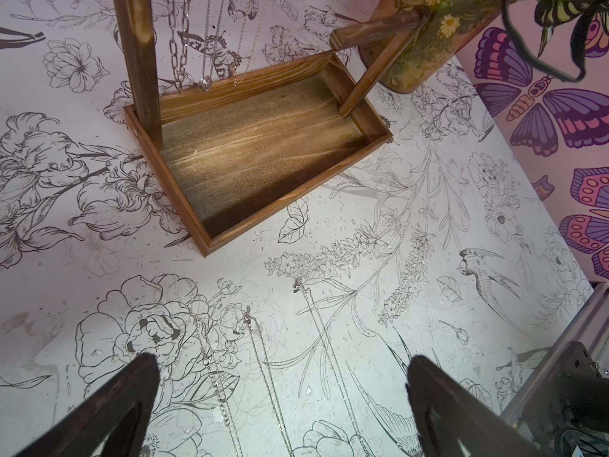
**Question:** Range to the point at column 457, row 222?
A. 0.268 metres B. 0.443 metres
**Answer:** B.

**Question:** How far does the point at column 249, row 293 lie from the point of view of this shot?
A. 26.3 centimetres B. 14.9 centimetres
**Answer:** A.

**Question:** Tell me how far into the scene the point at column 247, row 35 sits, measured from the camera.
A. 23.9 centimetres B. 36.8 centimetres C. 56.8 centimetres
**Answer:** B.

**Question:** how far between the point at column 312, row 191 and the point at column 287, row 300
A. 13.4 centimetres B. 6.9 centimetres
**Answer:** A.

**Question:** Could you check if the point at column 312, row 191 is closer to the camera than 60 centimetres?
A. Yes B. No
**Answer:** A.

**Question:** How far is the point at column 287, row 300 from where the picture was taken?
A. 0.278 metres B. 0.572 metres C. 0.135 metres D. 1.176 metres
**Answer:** A.

